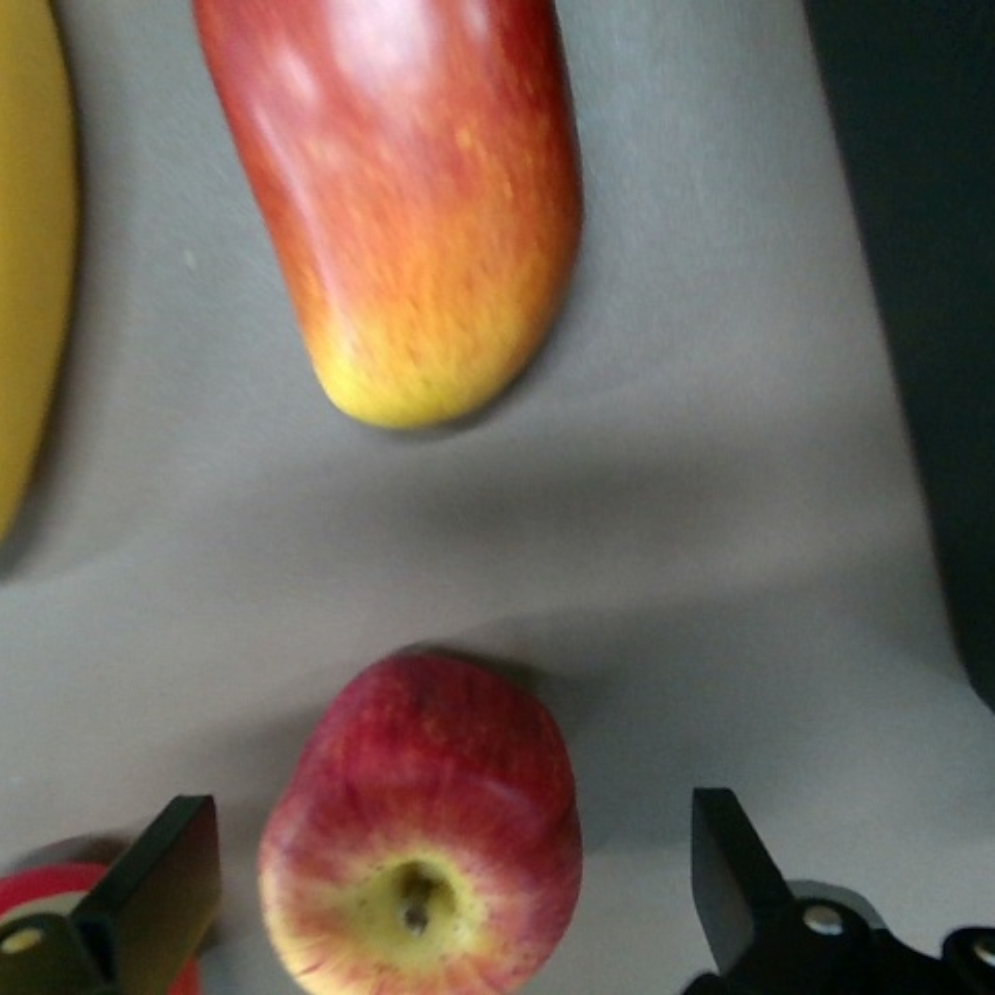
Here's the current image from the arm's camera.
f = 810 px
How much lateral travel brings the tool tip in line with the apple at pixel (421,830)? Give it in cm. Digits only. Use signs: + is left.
0.6
